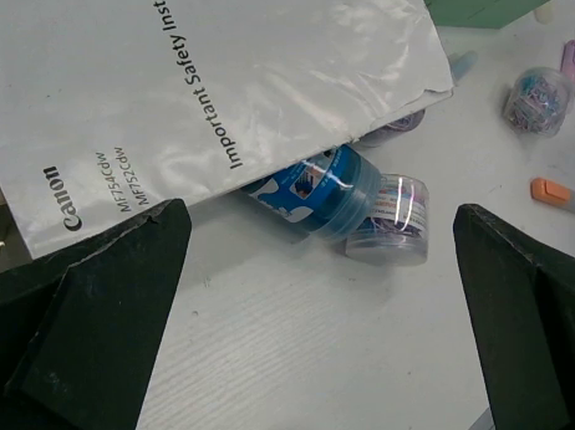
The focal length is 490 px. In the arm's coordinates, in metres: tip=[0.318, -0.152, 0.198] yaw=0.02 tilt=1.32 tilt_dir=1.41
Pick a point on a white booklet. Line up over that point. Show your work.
White booklet: at (176, 26)
Where the gripper would land: (158, 279)
Gap right in the picture ~ -0.030 m, after correcting for the viewing angle (in raw pixels, the point is right of the landing spot)
Gap up in the picture ~ 0.115 m
Picture right, in the arm's axes = (cos(yaw), sin(yaw)) = (cos(0.02), sin(0.02)) = (1.000, 0.020)
Picture up, in the arm's axes = (-sin(yaw), cos(yaw)) = (-0.020, 1.000)
Move = gap right * picture right + gap up * picture up = -0.030 * (1.000, 0.020) + 0.115 * (-0.020, 1.000) = (-0.032, 0.114) m
Goal = tip + move = (0.318, -0.152) + (-0.032, 0.114) = (0.286, -0.038) m
Distance to move = sqrt((-0.032)**2 + 0.114**2) = 0.118 m
Lined up before the move (within 0.02 m)? 0.118 >= 0.02, so no
